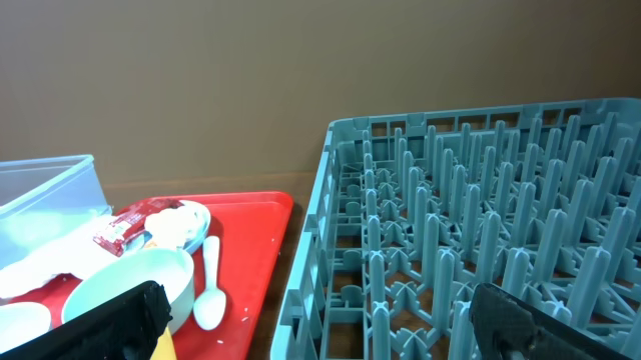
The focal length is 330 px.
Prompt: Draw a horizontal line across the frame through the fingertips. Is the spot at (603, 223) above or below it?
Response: above

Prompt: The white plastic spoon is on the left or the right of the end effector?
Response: left

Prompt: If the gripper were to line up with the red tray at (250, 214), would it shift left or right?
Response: left

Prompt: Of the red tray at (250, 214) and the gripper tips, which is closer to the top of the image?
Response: the red tray at (250, 214)

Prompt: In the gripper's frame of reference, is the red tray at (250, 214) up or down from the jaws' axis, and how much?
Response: down by 191 millimeters

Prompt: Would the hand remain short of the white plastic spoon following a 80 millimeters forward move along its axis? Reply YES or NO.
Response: YES

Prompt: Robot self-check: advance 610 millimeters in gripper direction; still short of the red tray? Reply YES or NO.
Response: NO

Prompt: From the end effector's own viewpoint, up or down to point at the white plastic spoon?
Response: down

